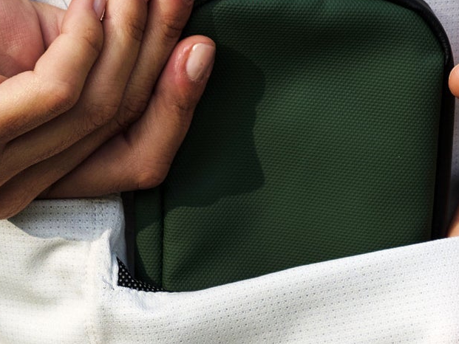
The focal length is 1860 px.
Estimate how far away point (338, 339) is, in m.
0.602
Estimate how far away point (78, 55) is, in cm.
59.1
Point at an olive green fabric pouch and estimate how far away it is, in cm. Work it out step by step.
Position in the image: (301, 136)
Opposite edges: (153, 287), (426, 5)
Size in the image = √((426 − 153)² + (287 − 5)²) = 392 px
True size ≈ 13.4 cm
Distance from the camera = focal length × true size / size in the image = 1860 × 13.4 / 392 = 63.6 cm
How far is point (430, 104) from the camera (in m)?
0.641
